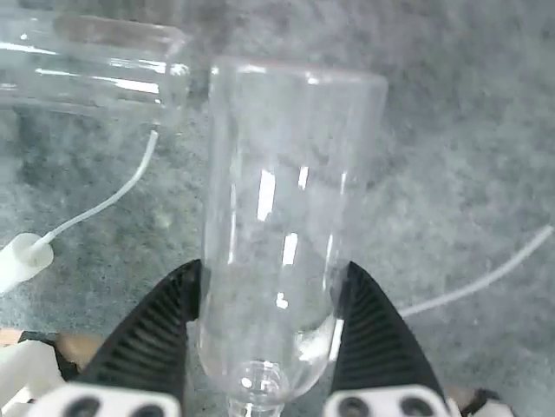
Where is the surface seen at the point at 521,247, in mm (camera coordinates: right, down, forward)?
(120, 19, 200)

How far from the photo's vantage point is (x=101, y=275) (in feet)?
0.763

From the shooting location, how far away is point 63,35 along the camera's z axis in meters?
0.193

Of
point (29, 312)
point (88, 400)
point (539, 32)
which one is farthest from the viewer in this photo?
point (29, 312)

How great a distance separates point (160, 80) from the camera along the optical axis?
0.195m

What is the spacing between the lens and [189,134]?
0.662 feet

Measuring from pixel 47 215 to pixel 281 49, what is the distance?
0.161 metres

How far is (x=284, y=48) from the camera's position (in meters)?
0.184

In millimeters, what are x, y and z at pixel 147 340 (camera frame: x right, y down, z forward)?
(-33, 31, 94)

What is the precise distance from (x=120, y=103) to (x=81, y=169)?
0.146 feet

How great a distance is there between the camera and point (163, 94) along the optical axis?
0.647ft

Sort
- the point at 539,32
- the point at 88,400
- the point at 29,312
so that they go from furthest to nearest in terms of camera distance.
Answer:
the point at 29,312 > the point at 539,32 > the point at 88,400

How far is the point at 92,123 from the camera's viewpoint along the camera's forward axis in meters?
0.206

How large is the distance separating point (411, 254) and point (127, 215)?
0.513 ft

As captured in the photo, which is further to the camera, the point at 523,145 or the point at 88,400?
the point at 523,145

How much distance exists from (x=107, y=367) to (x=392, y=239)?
6.13 inches

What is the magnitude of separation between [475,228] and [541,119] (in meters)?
0.058

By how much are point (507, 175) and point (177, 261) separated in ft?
0.586

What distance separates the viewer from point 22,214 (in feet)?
0.745

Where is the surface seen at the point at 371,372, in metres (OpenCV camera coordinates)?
(0.019, 0.036, 0.087)

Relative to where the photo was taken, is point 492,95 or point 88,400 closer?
point 88,400

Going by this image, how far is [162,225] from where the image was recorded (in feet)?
0.718
